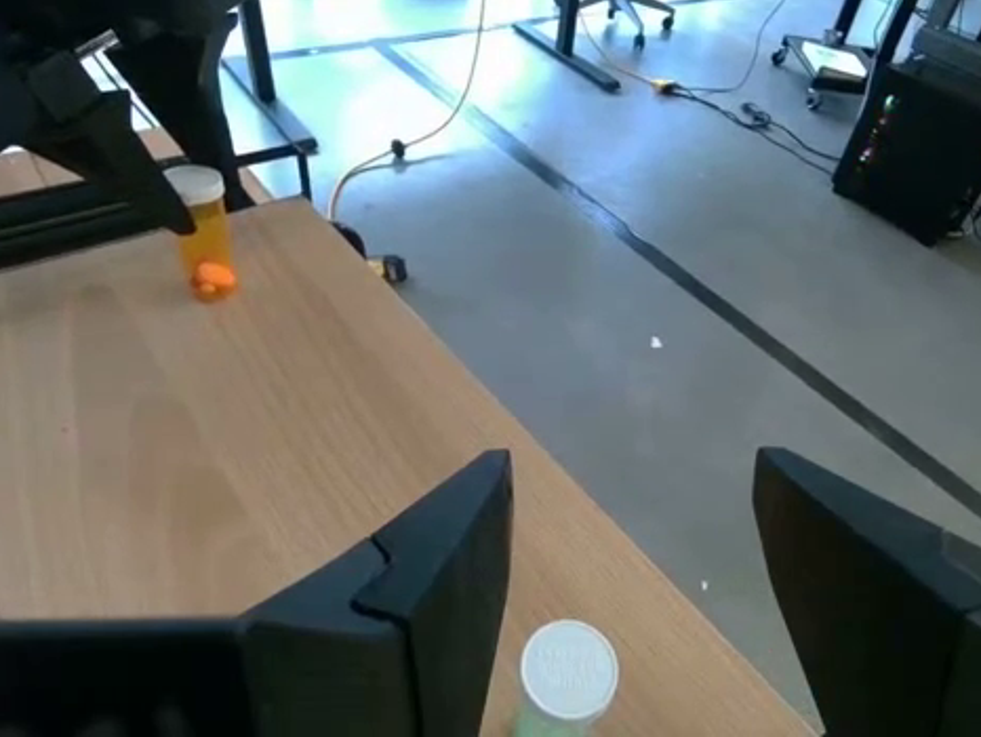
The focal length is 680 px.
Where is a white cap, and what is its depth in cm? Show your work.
Position in the image: (569, 662)
Endpoints: (521, 670), (617, 670)
Size in pixels = 617 - 521 = 96 px
Actual size: about 2.6 cm
Distance from the camera = focal length * actual size / size in pixels = 680 * 2.6 / 96 = 18.4 cm
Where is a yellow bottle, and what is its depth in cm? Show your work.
Position in the image: (198, 182)
Endpoints: (192, 166), (216, 298)
Size in pixels = sqrt((216 - 192)^2 + (298 - 166)^2) = 134 px
Actual size: about 6.5 cm
Distance from the camera = focal length * actual size / size in pixels = 680 * 6.5 / 134 = 33.0 cm
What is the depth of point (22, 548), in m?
0.241
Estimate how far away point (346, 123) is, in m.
2.487
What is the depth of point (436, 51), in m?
3.039
